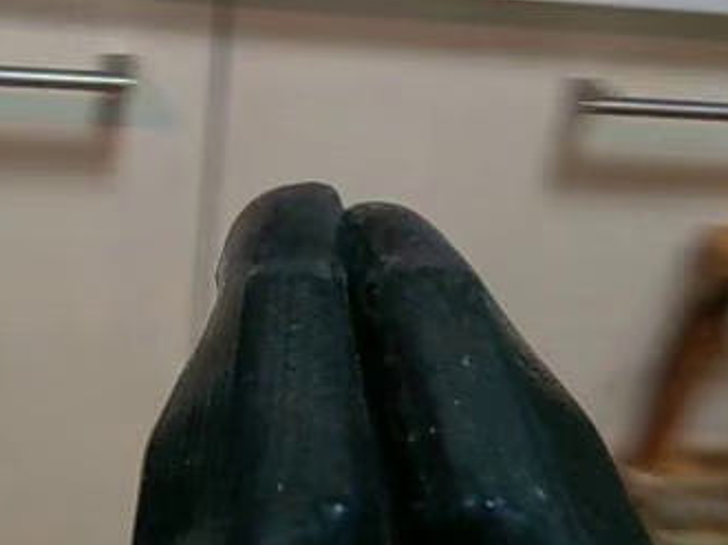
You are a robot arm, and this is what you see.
Does point column 404, row 411 sit beyond the 10 cm mark from the camera?
A. Yes B. No
=> B
the depth at point column 592, row 188?
A. 33.9 cm B. 52.5 cm
=> B
Tell me how far into the scene point column 283, row 391 sits, measured from the camera.
A. 6.3 cm B. 11.4 cm
=> A
distance camera point column 146, row 259
A. 104.7 cm B. 50.1 cm
=> B
Which is the more faraway one, point column 104, row 226 or point column 298, row 312?
A. point column 104, row 226 B. point column 298, row 312
=> A
